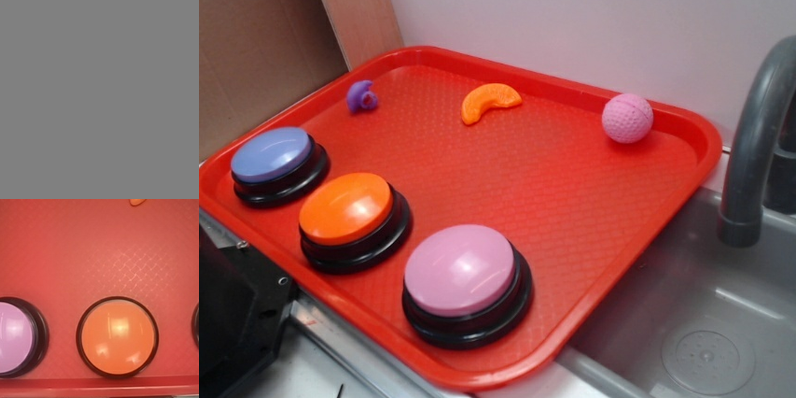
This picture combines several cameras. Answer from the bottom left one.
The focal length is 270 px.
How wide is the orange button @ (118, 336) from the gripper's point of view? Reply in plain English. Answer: 7.9 centimetres
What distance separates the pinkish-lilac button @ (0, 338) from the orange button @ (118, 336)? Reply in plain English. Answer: The distance is about 11.4 centimetres.
